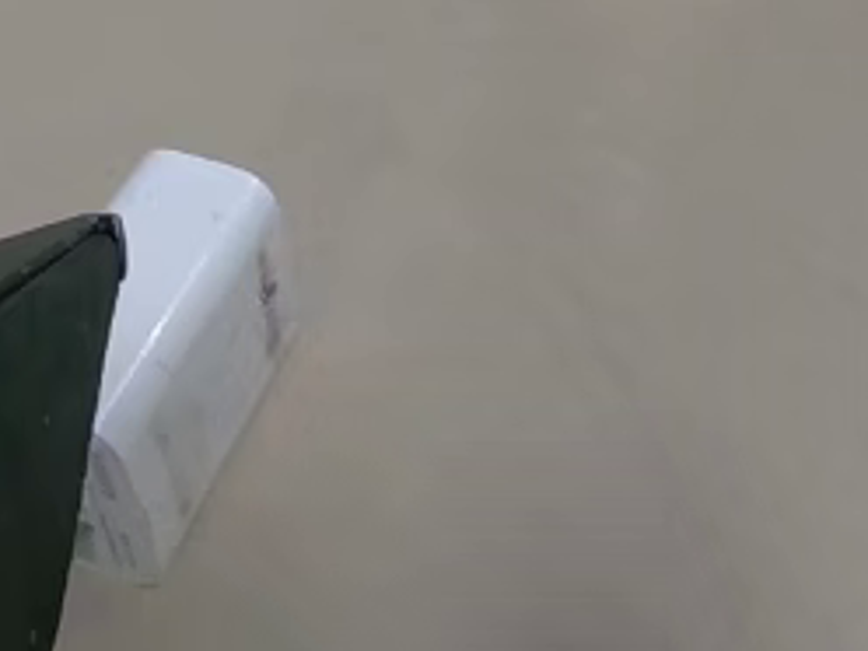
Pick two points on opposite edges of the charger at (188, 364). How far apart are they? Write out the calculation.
True size ≈ 5.4 cm
Endpoints: (169, 561), (209, 160)
Size in the image = √((209 - 169)² + (561 - 160)²) = 403 px
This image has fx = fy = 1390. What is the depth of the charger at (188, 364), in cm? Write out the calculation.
Depth = focal length · true size / size in the image = 1390 · 5.4 / 403 = 18.6 cm
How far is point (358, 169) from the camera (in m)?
0.24
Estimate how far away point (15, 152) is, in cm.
24.1
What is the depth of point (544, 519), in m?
0.19
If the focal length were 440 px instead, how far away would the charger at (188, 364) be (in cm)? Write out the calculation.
Depth = focal length · true size / size in the image = 440 · 5.4 / 403 = 5.9 cm
